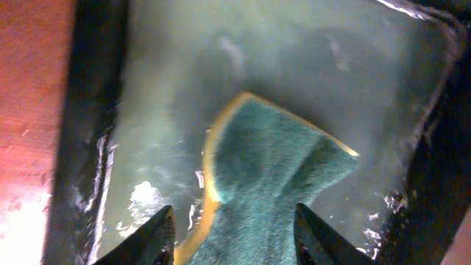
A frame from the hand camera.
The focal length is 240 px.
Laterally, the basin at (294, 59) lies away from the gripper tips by 3.4 cm right.
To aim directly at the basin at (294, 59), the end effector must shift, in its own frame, up.
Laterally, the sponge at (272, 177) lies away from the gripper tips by 2.2 cm right.
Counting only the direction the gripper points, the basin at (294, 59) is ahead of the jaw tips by 6.9 cm.
